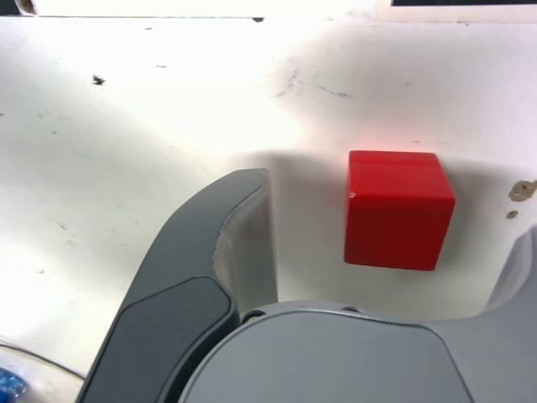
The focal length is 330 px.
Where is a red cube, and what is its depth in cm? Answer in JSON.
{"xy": [399, 193], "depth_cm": 12.7}
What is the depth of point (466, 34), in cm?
12.4
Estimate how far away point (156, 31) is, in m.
0.147
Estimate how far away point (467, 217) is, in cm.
16.9
